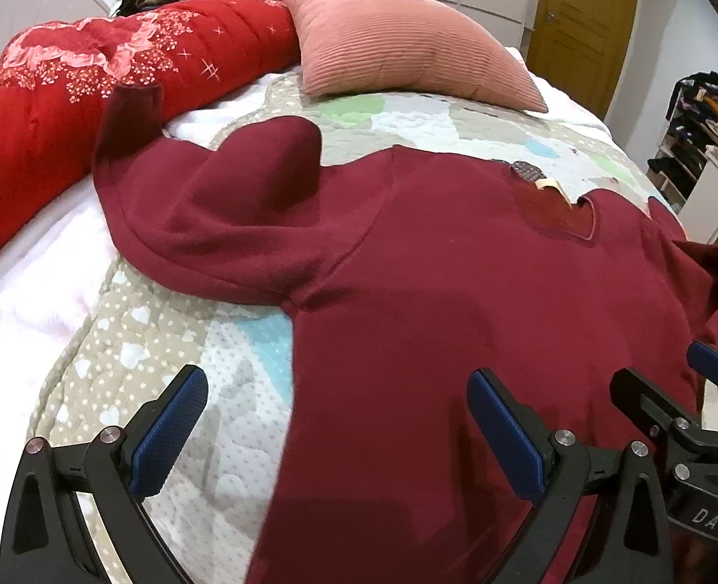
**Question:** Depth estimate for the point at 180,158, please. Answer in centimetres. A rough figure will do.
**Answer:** Approx. 20 cm

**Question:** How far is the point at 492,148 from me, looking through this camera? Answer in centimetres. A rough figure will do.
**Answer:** Approx. 31 cm

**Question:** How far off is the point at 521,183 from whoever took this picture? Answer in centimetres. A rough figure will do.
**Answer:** Approx. 25 cm

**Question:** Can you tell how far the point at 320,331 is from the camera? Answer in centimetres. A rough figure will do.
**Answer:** Approx. 14 cm

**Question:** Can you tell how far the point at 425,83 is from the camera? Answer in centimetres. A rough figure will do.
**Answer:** Approx. 37 cm

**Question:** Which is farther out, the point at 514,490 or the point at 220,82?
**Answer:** The point at 220,82

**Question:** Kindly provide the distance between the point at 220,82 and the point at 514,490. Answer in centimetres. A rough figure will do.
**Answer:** Approx. 50 cm

